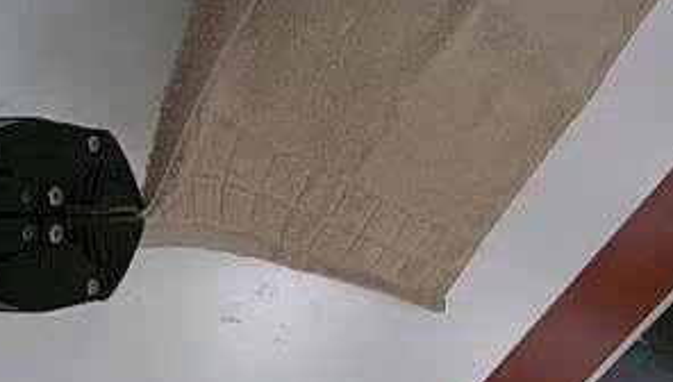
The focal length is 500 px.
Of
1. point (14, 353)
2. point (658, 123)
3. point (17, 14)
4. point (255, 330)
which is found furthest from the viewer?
point (658, 123)

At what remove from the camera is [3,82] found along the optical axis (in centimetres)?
23.9

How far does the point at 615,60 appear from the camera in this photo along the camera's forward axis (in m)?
0.400

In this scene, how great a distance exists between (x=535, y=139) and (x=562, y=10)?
9.5 centimetres

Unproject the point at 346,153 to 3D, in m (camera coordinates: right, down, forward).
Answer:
(0.006, -0.024, 0.326)

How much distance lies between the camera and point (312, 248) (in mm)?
347

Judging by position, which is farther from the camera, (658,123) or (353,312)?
(658,123)

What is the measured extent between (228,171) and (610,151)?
34.5 centimetres

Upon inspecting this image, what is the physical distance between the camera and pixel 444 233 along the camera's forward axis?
1.315 ft

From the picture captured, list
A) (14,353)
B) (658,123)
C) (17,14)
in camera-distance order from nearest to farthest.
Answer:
(17,14), (14,353), (658,123)

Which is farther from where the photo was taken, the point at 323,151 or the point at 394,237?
the point at 394,237

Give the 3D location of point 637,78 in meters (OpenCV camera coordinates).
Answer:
(0.247, -0.092, 0.424)

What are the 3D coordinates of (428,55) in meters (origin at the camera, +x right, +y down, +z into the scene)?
(0.058, -0.085, 0.320)

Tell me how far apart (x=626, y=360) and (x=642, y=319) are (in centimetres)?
30.8

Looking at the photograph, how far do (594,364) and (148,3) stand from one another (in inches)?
114.42

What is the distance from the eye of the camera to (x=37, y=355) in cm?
29.4

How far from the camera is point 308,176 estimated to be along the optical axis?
32.0 cm

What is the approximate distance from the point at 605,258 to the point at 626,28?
2001 mm

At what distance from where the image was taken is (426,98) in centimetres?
33.5

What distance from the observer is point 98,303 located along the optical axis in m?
0.298

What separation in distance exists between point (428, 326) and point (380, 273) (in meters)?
0.097

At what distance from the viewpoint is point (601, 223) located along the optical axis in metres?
0.490

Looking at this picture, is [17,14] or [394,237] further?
[394,237]
